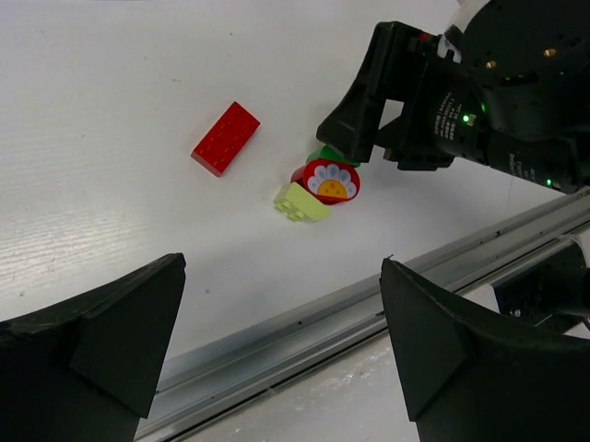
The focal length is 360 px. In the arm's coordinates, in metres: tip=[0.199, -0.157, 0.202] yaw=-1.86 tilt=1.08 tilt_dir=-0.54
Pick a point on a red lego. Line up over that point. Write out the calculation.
Red lego: at (226, 138)
Where the gripper would land: (197, 270)
Error right in the image ≈ 0.016 m
Error up in the image ≈ 0.117 m
Image right, in the arm's axes = (cos(yaw), sin(yaw)) = (cos(-1.86), sin(-1.86)) = (-0.285, -0.958)
Image up, in the arm's axes = (-sin(yaw), cos(yaw)) = (0.958, -0.285)
Move = error right · image right + error up · image up = 0.016 · (-0.285, -0.958) + 0.117 · (0.958, -0.285) = (0.108, -0.049) m
Target = tip + move = (0.199, -0.157) + (0.108, -0.049) = (0.307, -0.206) m
Length of the move = √(0.108² + (-0.049)²) = 0.119 m
Lined up before moving (within 0.02 m)? 0.119 ≥ 0.02, so no
